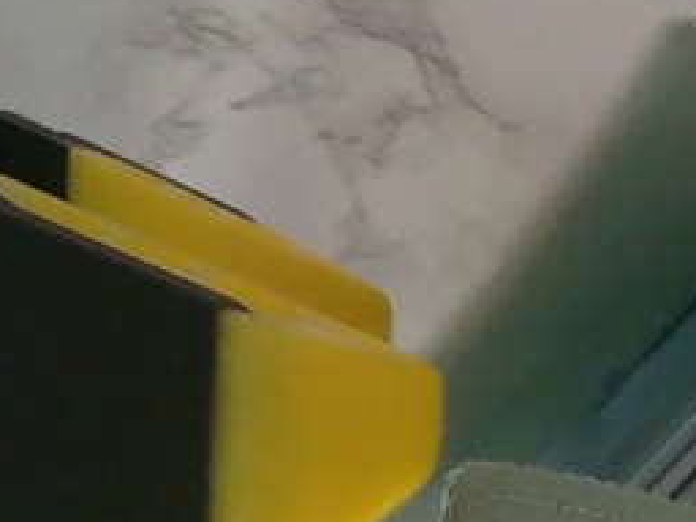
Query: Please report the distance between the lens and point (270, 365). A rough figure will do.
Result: 4 in.
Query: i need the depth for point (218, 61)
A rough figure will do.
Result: 11 in.
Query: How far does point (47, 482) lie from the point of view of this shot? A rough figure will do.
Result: 4 in.
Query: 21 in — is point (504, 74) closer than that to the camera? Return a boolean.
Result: True
